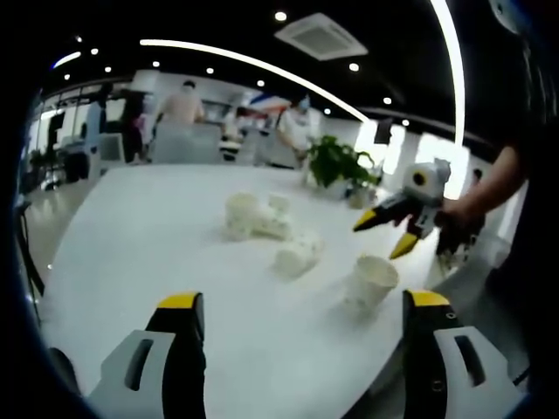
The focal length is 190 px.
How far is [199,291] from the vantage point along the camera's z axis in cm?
23.1

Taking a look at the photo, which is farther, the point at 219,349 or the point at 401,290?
the point at 401,290

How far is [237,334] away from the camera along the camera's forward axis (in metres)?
0.187

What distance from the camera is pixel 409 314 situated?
7.7 cm

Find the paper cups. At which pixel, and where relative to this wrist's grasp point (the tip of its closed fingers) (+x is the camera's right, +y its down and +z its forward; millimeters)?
(262, 218), offset (-78, -41, 283)

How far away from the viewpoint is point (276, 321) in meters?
0.223

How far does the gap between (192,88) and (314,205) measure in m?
2.327

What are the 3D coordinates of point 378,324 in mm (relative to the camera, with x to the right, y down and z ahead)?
(130, 179, 246)

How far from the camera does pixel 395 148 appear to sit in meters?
4.707

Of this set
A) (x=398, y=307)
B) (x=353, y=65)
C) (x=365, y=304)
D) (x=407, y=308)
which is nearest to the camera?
(x=407, y=308)

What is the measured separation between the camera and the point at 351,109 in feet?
15.406

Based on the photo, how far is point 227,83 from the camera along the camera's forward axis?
3.867 metres

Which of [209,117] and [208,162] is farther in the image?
[209,117]

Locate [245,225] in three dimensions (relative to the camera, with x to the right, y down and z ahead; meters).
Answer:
(-0.111, 0.023, 0.379)

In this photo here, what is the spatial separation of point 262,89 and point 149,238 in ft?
18.600

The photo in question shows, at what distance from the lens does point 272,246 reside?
39.8 centimetres

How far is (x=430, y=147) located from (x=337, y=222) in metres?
5.237

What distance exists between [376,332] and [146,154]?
2694 mm

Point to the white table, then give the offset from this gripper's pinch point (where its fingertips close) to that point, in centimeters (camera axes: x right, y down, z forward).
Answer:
[157, 236], offset (-29.4, -0.5, 18.3)
